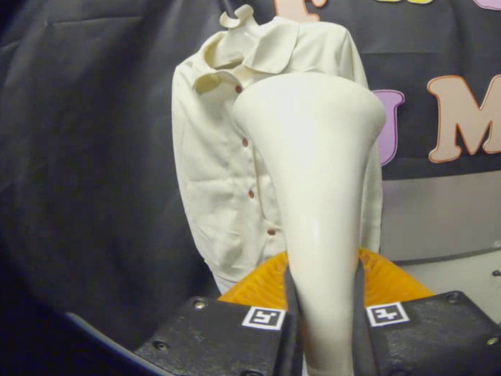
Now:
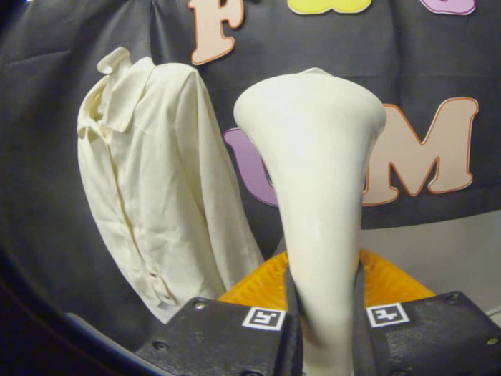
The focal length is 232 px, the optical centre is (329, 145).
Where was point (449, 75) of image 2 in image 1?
[497, 56]
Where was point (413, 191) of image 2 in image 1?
[472, 150]
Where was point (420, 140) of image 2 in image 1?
[478, 106]
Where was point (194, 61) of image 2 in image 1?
hidden
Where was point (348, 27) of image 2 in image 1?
[418, 14]
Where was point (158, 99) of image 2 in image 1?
[312, 43]
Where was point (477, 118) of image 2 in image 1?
out of view
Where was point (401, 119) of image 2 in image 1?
[465, 88]
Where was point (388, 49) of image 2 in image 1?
[451, 34]
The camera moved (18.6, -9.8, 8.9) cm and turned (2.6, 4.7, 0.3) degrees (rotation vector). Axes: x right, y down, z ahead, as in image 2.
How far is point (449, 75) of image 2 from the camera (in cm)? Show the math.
In image 1: (497, 56)
Lens distortion: too large to triangulate
Depth by eye ≈ 51.6 cm
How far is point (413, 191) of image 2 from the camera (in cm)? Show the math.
In image 1: (472, 150)
Lens distortion: too large to triangulate
Depth by eye ≈ 59.4 cm
